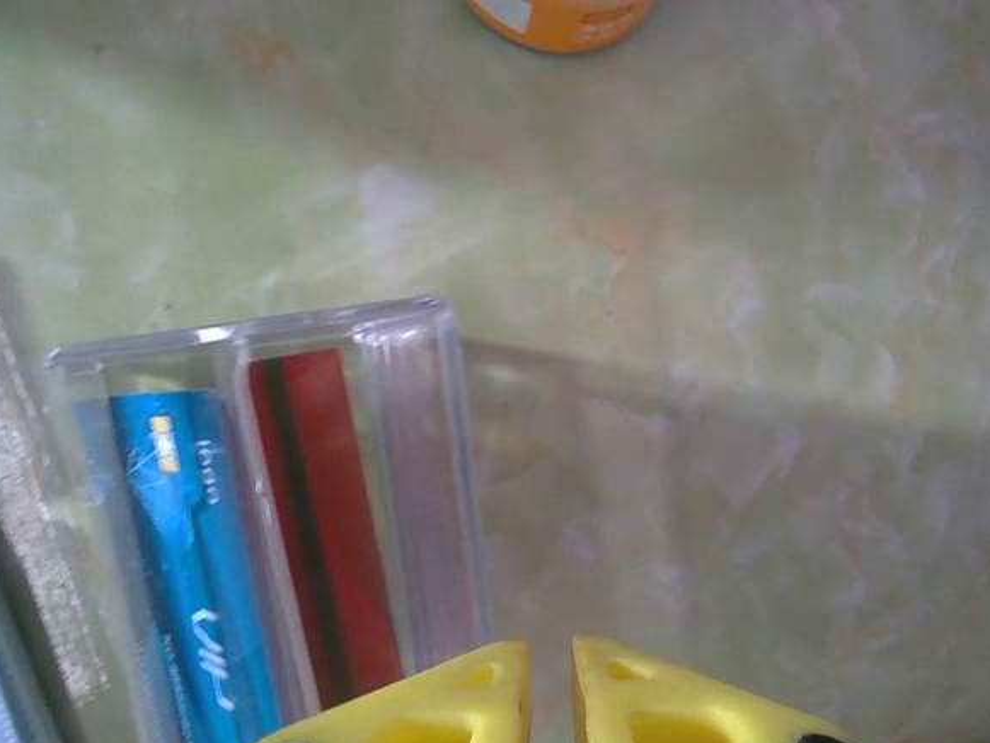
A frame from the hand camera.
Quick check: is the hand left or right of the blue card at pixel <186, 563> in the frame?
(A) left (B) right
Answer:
(B)
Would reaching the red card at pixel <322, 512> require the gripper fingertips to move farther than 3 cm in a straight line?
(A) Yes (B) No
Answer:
(A)
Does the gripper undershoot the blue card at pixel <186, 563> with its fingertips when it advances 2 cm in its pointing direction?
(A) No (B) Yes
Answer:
(B)
